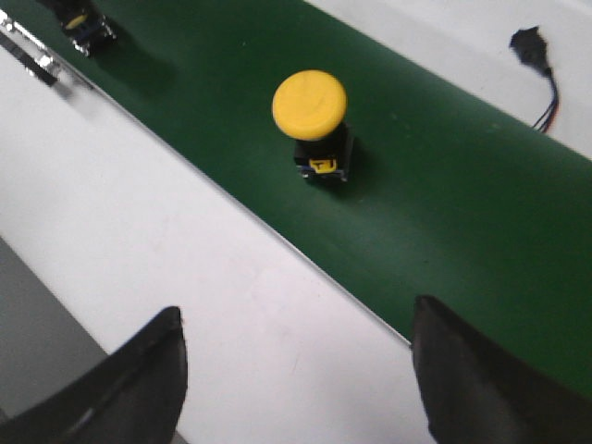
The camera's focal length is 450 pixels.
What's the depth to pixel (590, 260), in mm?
around 248 millimeters
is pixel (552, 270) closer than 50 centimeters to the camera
yes
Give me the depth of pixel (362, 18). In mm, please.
around 400 millimeters
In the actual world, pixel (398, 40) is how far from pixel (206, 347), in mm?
around 294 millimeters
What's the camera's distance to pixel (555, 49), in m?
around 0.355 meters
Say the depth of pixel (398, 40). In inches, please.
around 15.2 inches
